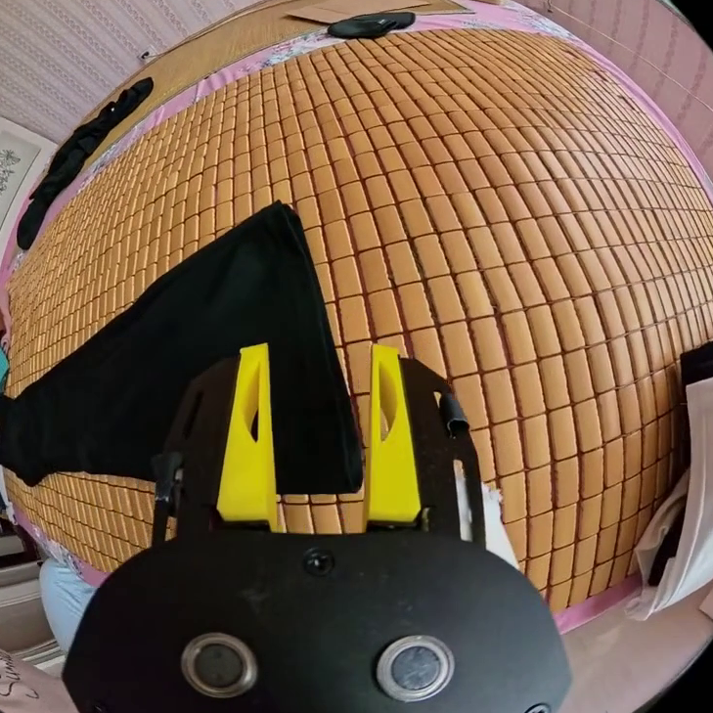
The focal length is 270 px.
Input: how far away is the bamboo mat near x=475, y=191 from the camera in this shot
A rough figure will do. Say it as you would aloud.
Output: Twenty-two centimetres.
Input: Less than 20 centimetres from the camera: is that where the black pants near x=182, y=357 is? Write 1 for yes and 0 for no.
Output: 0
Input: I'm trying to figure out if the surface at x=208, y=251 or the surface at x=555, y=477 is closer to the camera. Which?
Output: The surface at x=555, y=477.
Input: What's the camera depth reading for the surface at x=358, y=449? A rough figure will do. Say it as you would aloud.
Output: Twenty-one centimetres.
